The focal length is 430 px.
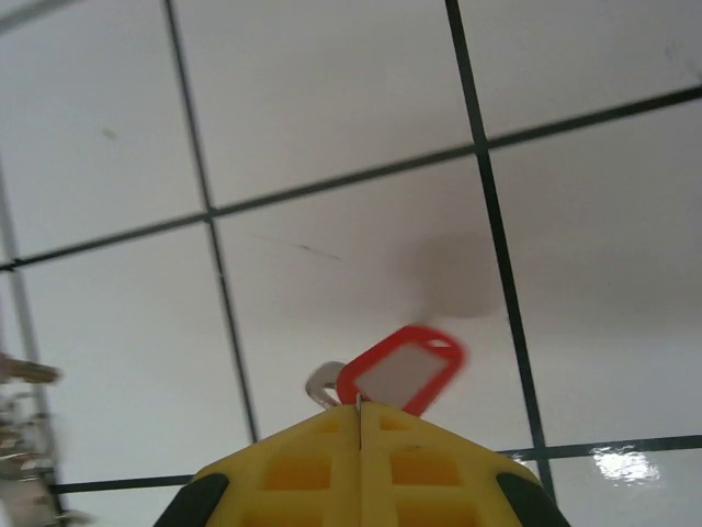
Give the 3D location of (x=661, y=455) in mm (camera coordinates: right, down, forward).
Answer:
(93, 56, 129)

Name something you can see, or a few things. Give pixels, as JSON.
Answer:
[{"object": "red-headed key", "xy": [400, 370]}]

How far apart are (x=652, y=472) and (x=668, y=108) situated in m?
0.108

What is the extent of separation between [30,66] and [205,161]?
94 mm

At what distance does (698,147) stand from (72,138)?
0.221 meters

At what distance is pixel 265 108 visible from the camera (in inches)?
6.09

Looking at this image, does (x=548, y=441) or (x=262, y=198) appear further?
(x=262, y=198)

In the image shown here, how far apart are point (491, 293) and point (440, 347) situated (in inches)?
0.96

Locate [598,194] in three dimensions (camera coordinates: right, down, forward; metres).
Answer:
(0.075, -0.022, 0.129)

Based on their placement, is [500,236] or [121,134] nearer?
[500,236]

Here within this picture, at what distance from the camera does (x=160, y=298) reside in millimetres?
170

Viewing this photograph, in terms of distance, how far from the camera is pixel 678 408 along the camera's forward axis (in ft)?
0.417

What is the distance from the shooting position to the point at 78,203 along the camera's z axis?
17.7 cm

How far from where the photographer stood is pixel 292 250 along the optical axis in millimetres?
155

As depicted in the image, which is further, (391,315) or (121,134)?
(121,134)

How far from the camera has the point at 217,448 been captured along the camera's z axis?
0.167 meters

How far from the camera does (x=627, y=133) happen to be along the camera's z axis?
0.415ft

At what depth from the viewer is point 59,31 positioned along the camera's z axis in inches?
6.90
